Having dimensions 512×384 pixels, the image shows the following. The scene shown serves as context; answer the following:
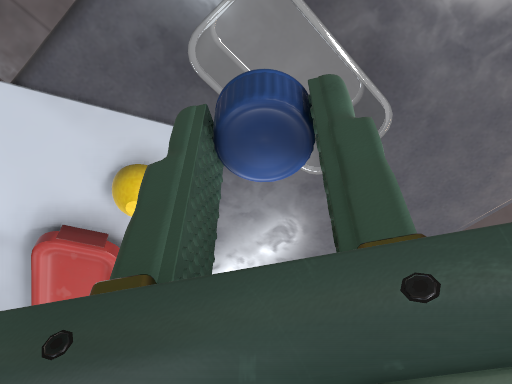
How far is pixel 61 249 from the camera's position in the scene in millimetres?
496

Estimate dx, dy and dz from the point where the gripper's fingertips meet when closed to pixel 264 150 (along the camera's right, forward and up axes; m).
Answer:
(0.000, -0.010, -0.011)

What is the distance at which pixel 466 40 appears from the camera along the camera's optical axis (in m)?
0.389

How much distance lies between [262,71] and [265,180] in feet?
0.109

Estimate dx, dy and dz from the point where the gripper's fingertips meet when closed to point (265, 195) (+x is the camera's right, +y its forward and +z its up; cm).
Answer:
(0.7, 33.9, -2.7)

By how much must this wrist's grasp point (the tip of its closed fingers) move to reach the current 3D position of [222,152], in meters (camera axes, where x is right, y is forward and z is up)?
(-0.013, -0.010, -0.012)

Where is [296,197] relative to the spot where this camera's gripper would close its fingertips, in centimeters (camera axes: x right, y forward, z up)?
(4.0, 34.1, -3.0)

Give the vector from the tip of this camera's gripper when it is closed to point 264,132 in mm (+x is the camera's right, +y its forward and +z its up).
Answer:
(0, -14, -6)

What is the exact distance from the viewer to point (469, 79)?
0.411m

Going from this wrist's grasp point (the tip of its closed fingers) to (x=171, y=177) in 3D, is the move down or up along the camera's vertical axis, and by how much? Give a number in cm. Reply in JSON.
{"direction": "down", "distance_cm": 2.0}

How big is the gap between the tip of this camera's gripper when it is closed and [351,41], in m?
0.271

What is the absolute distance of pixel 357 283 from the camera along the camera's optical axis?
6.2 centimetres

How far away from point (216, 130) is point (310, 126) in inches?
1.08

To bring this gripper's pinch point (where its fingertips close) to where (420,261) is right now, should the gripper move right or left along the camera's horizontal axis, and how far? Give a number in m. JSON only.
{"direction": "right", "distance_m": 0.019}

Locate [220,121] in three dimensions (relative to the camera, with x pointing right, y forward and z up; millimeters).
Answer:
(-10, 135, 20)

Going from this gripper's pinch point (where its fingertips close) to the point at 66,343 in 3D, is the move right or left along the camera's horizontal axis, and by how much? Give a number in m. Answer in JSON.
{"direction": "left", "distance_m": 0.029}

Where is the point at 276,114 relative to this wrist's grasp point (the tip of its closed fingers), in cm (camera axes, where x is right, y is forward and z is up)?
(0.3, -1.8, -0.2)

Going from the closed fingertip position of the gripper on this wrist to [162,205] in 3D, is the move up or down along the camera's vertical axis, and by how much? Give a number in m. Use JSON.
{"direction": "down", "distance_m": 0.027}

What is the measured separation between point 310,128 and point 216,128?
0.090 feet

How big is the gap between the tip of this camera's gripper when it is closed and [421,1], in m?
0.284
